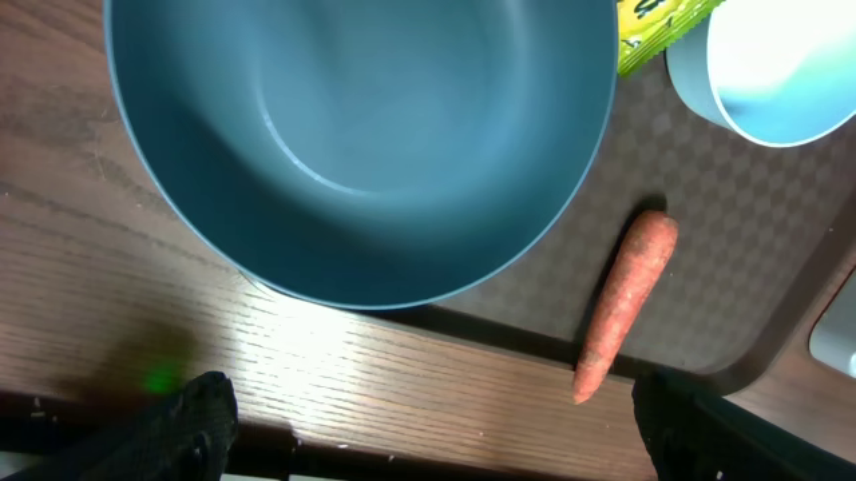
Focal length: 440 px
Operator: Does hugging the left side of the frame give more or less clearance from the carrot than hugging the right side? Return JSON.
Robot: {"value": "more"}
Operator: Treated as a south-up map, would the carrot lie to the north of the yellow-green snack packet @ (656, 20)? Return JSON.
Robot: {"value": "yes"}
